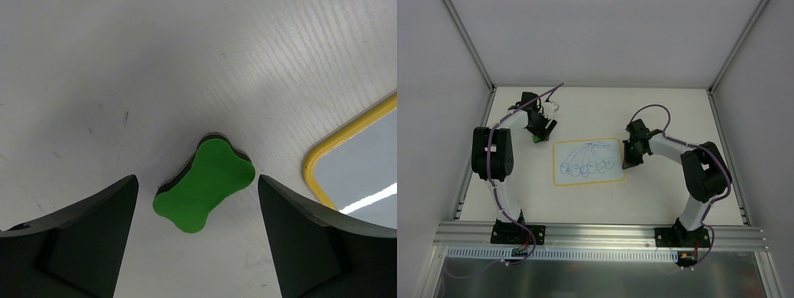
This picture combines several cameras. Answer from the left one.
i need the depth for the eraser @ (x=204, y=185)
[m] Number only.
0.162
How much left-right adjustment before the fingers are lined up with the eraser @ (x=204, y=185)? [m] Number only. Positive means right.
+0.005
